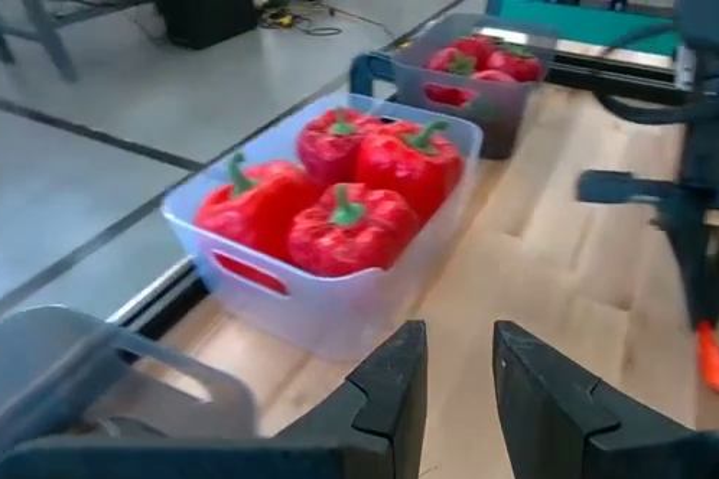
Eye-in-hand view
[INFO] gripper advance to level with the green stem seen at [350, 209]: 16.2 cm
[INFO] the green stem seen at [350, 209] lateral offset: 5.1 cm to the left
